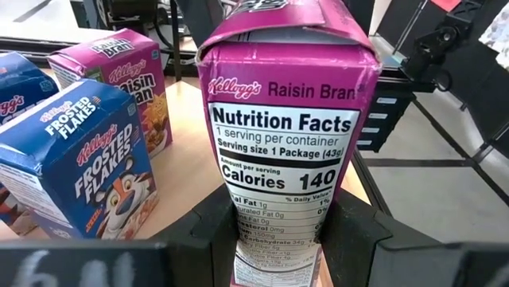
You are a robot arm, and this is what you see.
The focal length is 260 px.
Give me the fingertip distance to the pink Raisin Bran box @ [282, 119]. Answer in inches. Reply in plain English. Estimated at 2.0 inches.
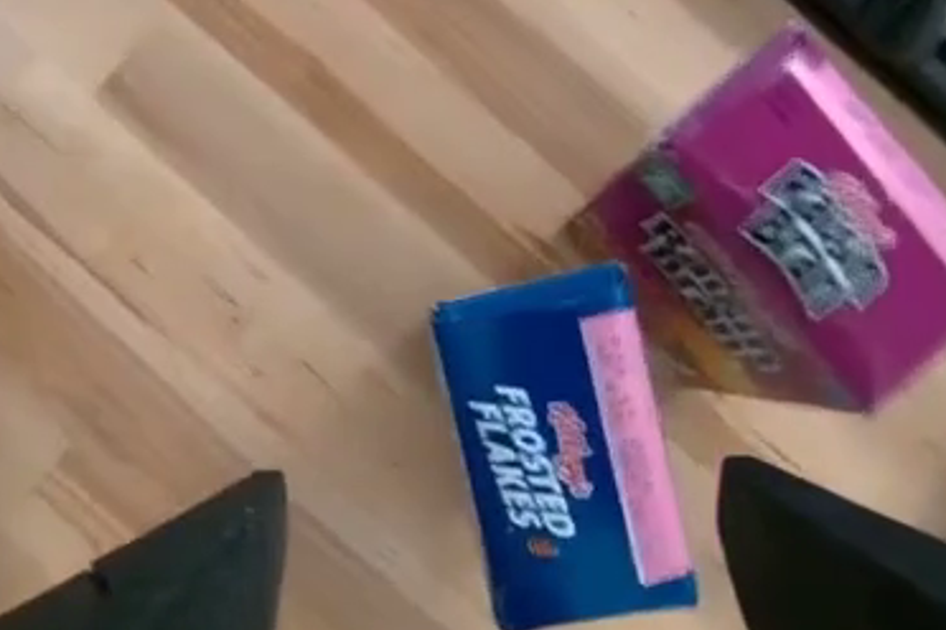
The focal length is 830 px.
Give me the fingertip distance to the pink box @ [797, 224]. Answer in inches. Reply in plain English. Estimated at 3.6 inches.
